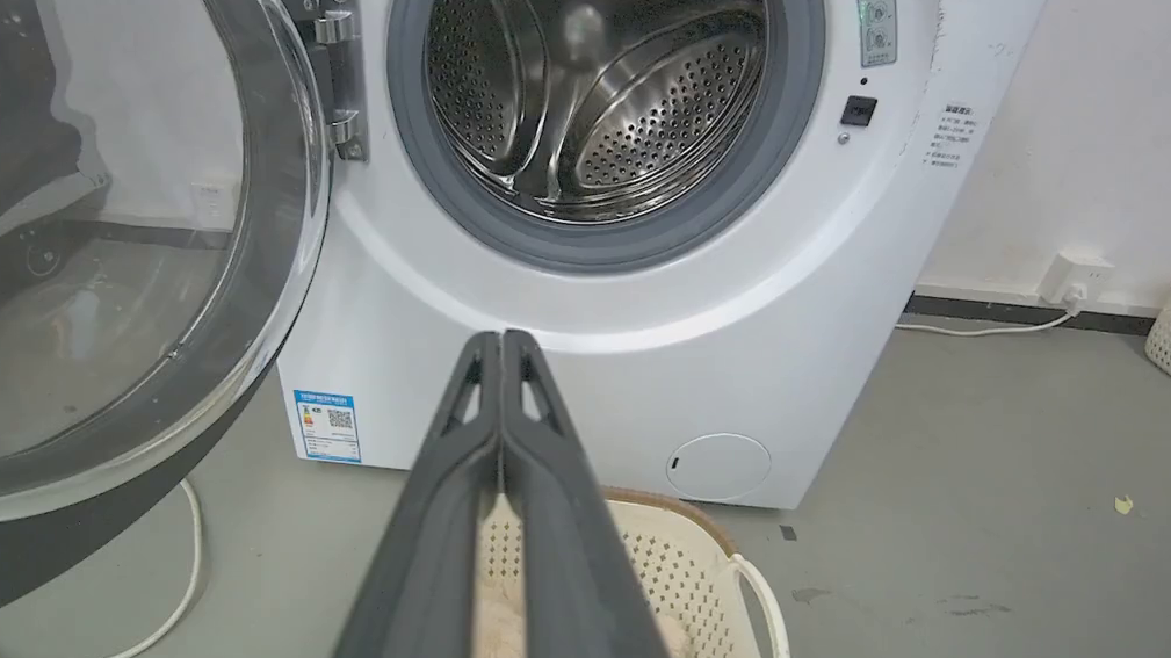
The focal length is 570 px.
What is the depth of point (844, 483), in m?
0.76
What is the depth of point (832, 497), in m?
0.73
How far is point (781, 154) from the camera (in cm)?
46.6
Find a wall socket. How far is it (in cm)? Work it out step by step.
Location: (1081, 269)
Opposite edges: (1049, 268), (1101, 293)
Size in the image = √((1101 - 1049)² + (293 - 268)²) = 58 px
Actual size ≈ 10.7 cm
Distance = focal length · actual size / size in the image = 570 · 10.7 / 58 = 105.2 cm
